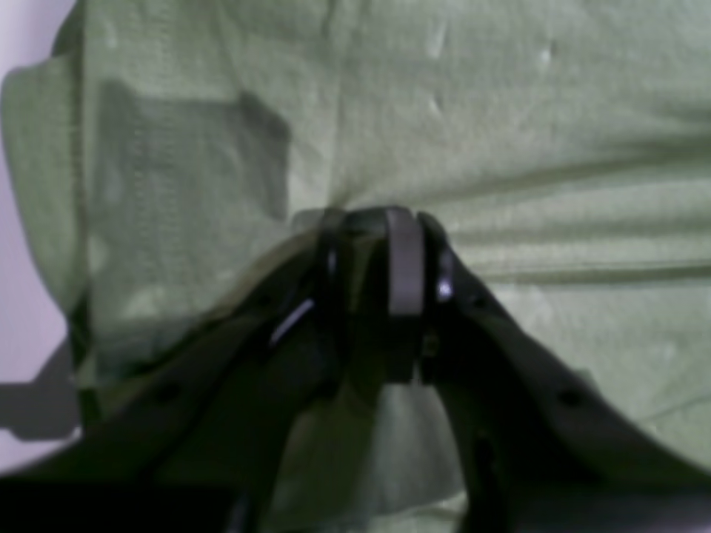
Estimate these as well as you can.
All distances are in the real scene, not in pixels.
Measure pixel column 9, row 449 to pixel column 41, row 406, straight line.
17 mm
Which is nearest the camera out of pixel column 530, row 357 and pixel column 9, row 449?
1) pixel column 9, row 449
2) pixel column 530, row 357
2)
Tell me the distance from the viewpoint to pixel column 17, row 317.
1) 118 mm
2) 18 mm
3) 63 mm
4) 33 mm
1)
